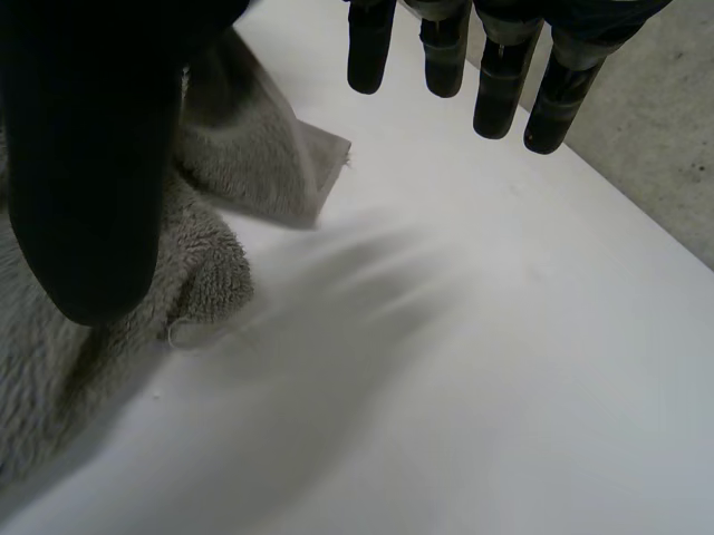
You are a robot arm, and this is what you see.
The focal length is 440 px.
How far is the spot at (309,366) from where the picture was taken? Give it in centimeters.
20.5
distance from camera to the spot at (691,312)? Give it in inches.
17.0
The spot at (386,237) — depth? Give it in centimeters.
28.6
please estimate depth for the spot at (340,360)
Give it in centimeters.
21.3
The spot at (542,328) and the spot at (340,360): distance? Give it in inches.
6.2
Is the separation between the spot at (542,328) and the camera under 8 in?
no
